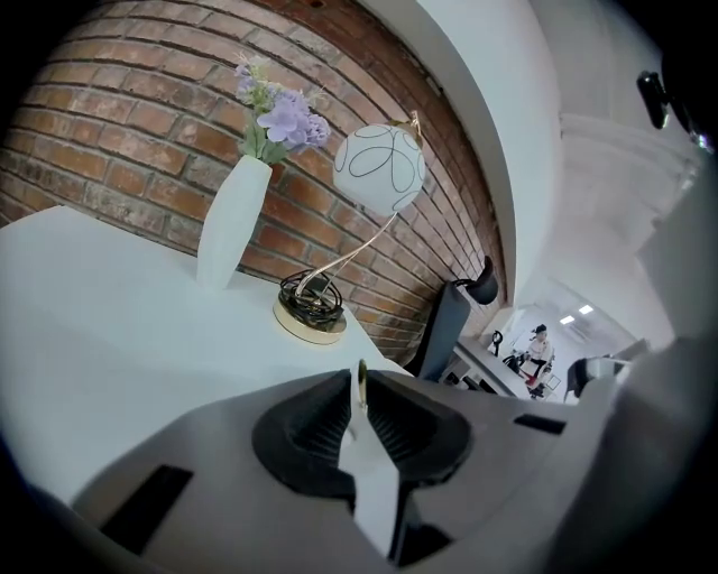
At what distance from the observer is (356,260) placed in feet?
1.544

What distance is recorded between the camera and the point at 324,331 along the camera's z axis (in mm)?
282

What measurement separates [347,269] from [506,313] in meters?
2.640

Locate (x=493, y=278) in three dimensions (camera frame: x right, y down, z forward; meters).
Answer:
(0.600, -0.035, 0.646)

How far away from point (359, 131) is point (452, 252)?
0.668 metres

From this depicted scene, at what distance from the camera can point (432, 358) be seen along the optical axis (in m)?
0.686

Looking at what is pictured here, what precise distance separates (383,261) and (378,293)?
117 mm

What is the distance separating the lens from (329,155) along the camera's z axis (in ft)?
0.987

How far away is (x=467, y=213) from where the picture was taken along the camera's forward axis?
611 millimetres

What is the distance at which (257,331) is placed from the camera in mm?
228

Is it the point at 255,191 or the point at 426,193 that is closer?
the point at 255,191

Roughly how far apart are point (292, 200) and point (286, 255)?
0.122 meters

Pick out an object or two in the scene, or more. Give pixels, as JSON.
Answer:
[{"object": "spoon handle", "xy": [360, 382]}]

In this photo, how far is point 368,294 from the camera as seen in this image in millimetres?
561

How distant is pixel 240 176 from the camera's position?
0.180 metres

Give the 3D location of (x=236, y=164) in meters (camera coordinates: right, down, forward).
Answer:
(-0.226, -0.225, 0.229)

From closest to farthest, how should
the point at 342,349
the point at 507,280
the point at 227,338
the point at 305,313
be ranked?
1. the point at 227,338
2. the point at 305,313
3. the point at 342,349
4. the point at 507,280

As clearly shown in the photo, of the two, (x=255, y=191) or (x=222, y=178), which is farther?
(x=222, y=178)
